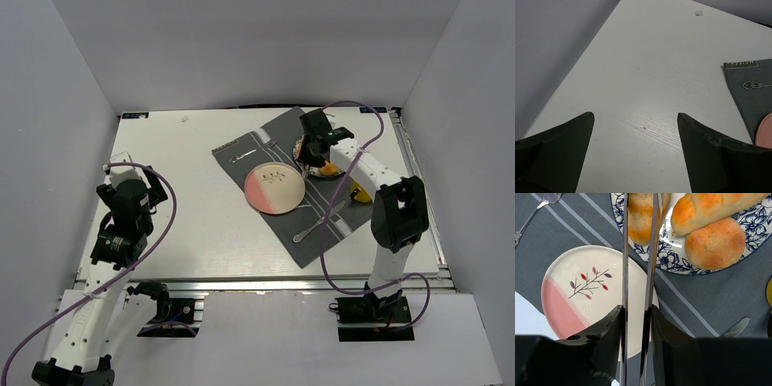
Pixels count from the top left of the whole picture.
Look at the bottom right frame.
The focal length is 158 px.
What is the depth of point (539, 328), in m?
0.317
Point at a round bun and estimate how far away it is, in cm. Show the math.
Position in the image: (715, 243)
Opposite edges: (706, 225), (725, 267)
Size in pixels = √((725 - 706)² + (267 - 225)²) = 46 px
Physical size ≈ 5.4 cm
Distance from the camera = focal length · physical size / size in pixels = 158 · 5.4 / 46 = 18.5 cm
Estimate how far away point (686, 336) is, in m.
0.079
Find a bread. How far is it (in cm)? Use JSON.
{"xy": [637, 229], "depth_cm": 18.9}
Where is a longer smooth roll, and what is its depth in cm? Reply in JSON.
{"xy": [711, 207], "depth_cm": 15.8}
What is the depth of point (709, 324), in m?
0.252
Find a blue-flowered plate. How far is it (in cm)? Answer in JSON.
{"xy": [675, 263], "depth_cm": 22.3}
